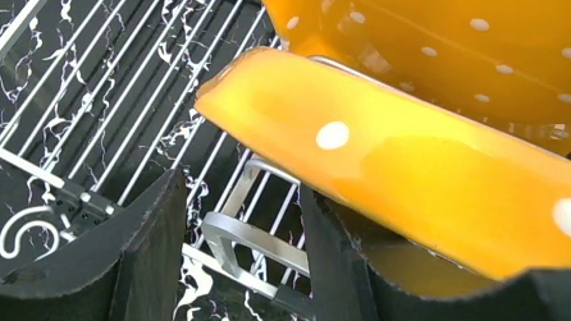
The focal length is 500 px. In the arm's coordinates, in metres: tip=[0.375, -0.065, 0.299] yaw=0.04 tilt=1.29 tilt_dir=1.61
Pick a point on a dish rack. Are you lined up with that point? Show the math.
Dish rack: pixel (105, 119)
Going straight down, the gripper lands at: (247, 185)
Gap right in the picture ≈ -0.133 m
Gap up in the picture ≈ 0.148 m
Picture right, in the arm's axes = (cos(yaw), sin(yaw)) = (cos(0.04), sin(0.04)) = (0.999, 0.040)
Picture up, in the arm's axes = (-sin(yaw), cos(yaw)) = (-0.040, 0.999)
Move = gap right · picture right + gap up · picture up = -0.133 · (0.999, 0.040) + 0.148 · (-0.040, 0.999) = (-0.139, 0.143) m
Goal = tip + move = (0.375, -0.065) + (-0.139, 0.143) = (0.236, 0.078) m
Distance to move = √((-0.139)² + 0.143²) = 0.199 m
Lined up (within 0.02 m)? 0.199 ≥ 0.02, so no
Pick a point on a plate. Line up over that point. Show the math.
Plate: pixel (489, 200)
Going straight down, the gripper lands at: (247, 185)
Gap right in the picture ≈ 0.043 m
Gap up in the picture ≈ -0.019 m
Picture right, in the arm's axes = (cos(yaw), sin(yaw)) = (cos(0.04), sin(0.04)) = (0.999, 0.040)
Picture up, in the arm's axes = (-sin(yaw), cos(yaw)) = (-0.040, 0.999)
Move = gap right · picture right + gap up · picture up = 0.043 · (0.999, 0.040) + (-0.019) · (-0.040, 0.999) = (0.044, -0.017) m
Goal = tip + move = (0.375, -0.065) + (0.044, -0.017) = (0.419, -0.082) m
Distance to move = √(0.044² + (-0.017)²) = 0.047 m
Lined up before the move (within 0.02 m)? 0.047 ≥ 0.02, so no
